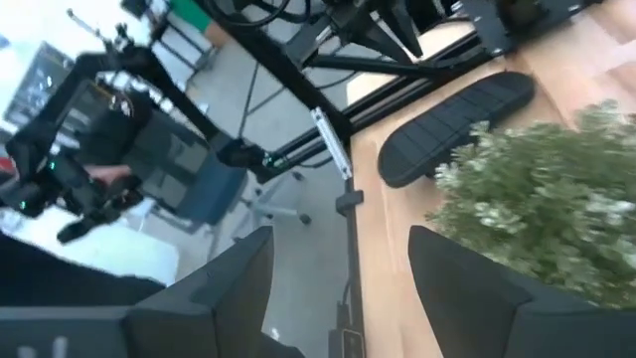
How far apart are the spot at pixel <317, 298> and the spot at pixel <298, 308> in real space, point to point?
129 millimeters
Q: distance between the spot at pixel <394, 210> and the spot at pixel <605, 287>?
338 millimeters
Of the spot at pixel <298, 308> and the spot at pixel <363, 226>, which is a longer way from the camera?
The spot at pixel <298, 308>
What is the distance between the camera and the spot at pixel <605, 287>?
204 millimeters
Distance, the spot at pixel <471, 173> to the spot at pixel <363, 226>?
331 millimeters
